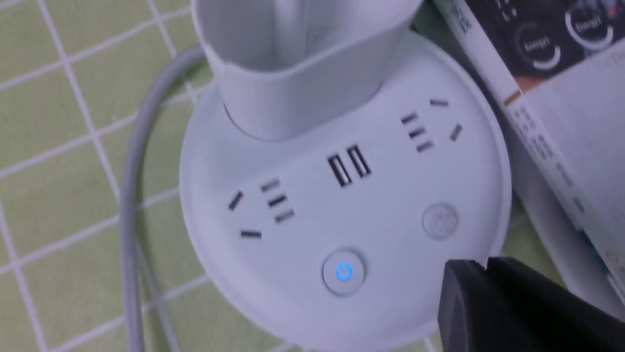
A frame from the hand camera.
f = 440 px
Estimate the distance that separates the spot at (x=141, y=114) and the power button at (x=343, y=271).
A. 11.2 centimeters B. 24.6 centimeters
A
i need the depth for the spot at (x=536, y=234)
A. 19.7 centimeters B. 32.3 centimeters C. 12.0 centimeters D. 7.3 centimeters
A
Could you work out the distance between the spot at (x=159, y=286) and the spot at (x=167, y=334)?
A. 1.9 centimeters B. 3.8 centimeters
A
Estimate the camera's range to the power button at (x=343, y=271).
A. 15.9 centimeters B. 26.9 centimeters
A
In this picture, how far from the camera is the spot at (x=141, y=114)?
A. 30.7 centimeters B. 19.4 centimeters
B
